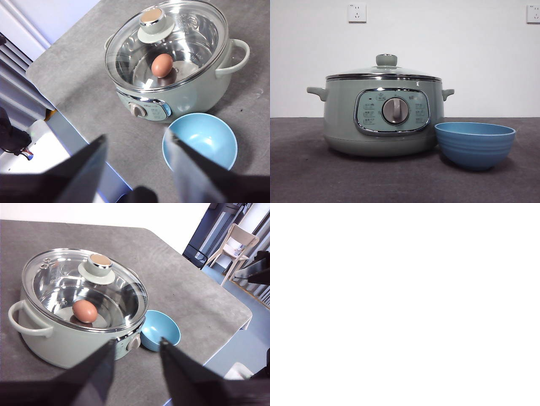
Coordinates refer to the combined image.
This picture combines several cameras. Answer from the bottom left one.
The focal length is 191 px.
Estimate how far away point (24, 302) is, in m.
0.305
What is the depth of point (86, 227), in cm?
88.6
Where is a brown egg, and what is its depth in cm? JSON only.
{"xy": [85, 311], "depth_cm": 38.9}
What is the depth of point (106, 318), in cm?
48.1
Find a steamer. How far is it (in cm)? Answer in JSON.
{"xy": [75, 329], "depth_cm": 28.6}
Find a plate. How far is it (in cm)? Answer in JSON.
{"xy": [159, 329], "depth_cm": 52.7}
